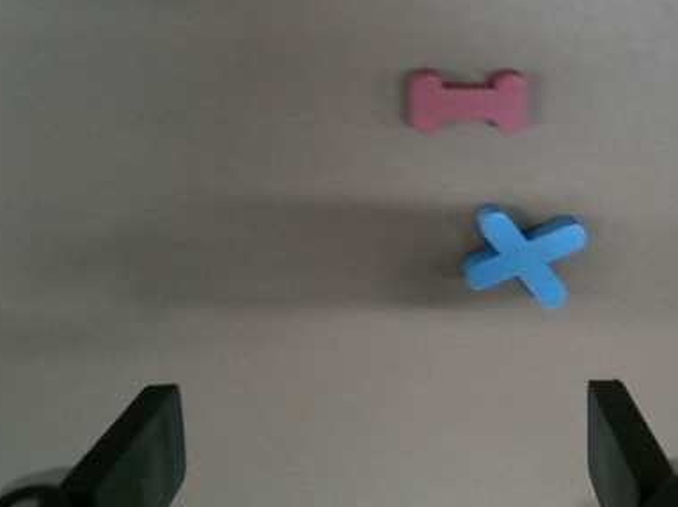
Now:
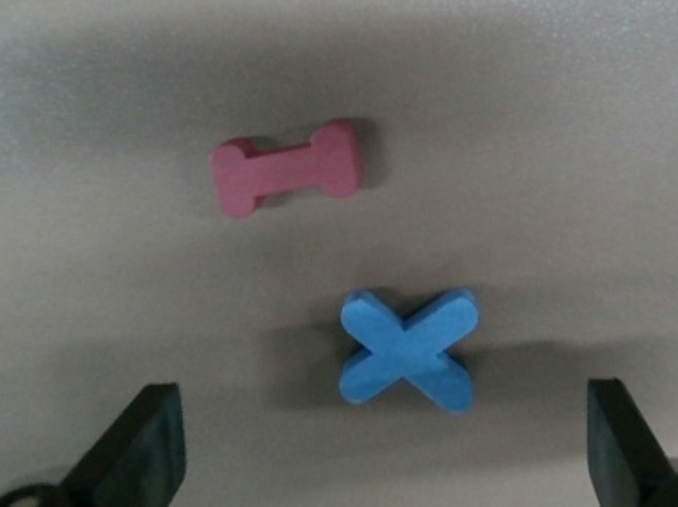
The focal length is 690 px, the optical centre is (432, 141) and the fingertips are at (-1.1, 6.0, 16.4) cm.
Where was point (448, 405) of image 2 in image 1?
[545, 300]
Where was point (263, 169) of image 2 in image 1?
[453, 100]
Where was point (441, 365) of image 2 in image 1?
[548, 271]
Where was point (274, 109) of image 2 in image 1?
[464, 49]
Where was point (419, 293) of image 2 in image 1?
[541, 214]
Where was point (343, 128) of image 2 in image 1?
[523, 81]
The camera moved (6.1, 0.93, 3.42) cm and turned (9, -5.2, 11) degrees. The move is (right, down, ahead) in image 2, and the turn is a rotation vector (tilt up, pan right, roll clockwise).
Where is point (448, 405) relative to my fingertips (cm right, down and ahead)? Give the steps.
Same point in image 1: (545, 300)
Lens distortion: small
Without the rotation = (545, 300) rotated by (-9, 5.2, -11) degrees = (659, 391)
Shift in x = 659 - 448 = 211 px
Pixels from centre = 659 - 432 = 227 px
Depth = (focal length · move right - pixels from centre · move ahead) / shift = (690 · 6.1 - 227 · 3.42) / 211 = (4209 - 776.34) / 211 = 3432.66 / 211 = 16.3 cm
Right of the camera = (x - centre x) · depth / focal length = (448 - 432) · 16.3 / 690 = 0.4 cm
Down from the camera = (y - centre y) · depth / focal length = (405 - 141) · 16.3 / 690 = 6.2 cm
From the fingertips = (right, down, depth) - fingertips = (0.4, 6.2, 16.3) - (-1.1, 6.0, 16.4) = (1.5, 0.2, -0.1) cm
Would closing now pinch that exact spot? yes
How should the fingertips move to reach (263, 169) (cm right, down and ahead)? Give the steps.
Same point in image 1: (453, 100)
Lens distortion: small
Without the rotation = (453, 100) rotated by (-9, 5.2, -11) degrees = (518, 199)
Shift in x = 518 - 263 = 255 px
Pixels from centre = 518 - 432 = 86 px
Depth = (focal length · move right - pixels from centre · move ahead) / shift = (690 · 6.1 - 86 · 3.42) / 255 = (4209 - 294.12) / 255 = 3914.88 / 255 = 15.4 cm
Right of the camera = (x - centre x) · depth / focal length = (263 - 432) · 15.4 / 690 = -3.8 cm
Down from the camera = (y - centre y) · depth / focal length = (169 - 141) · 15.4 / 690 = 0.6 cm
From the fingertips = (right, down, depth) - fingertips = (-3.8, 0.6, 15.4) - (-1.1, 6.0, 16.4) = (-2.7, -5.4, -1.0) cm
Would closing now pinch that exact spot? no
